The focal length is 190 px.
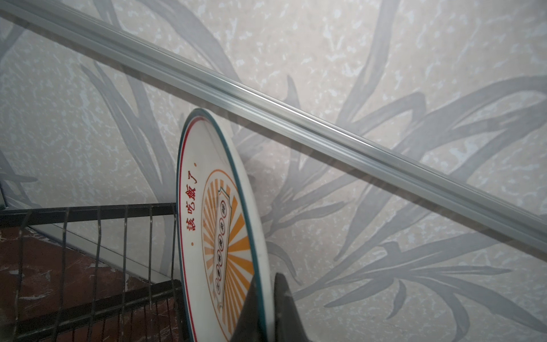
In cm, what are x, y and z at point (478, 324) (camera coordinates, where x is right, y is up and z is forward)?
(37.0, -24.8, 33.6)

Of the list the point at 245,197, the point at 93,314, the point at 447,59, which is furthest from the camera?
the point at 93,314

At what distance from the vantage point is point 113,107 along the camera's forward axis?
0.30m

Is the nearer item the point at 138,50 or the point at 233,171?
the point at 233,171

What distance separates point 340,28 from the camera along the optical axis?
0.21 metres

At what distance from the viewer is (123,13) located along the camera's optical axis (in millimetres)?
243

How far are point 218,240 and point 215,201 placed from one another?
0.03 metres

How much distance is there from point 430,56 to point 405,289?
34.3cm

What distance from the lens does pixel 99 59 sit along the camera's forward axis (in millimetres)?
271

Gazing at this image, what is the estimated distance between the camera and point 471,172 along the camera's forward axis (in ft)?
0.81

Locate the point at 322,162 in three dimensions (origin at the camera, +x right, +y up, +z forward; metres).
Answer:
(0.080, 0.013, 0.275)

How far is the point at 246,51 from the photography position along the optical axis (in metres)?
0.24

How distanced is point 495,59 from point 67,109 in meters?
0.57

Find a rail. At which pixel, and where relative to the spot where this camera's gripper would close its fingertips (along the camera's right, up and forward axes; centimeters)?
(325, 124), offset (6.9, 10.4, 13.6)

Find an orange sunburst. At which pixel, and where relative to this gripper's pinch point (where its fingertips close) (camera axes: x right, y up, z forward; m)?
[218, 221], offset (-0.042, 0.011, 0.068)

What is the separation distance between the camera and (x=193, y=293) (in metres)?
0.20

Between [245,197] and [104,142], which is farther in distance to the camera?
[104,142]

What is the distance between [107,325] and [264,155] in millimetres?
366

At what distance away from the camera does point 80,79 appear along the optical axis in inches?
11.30
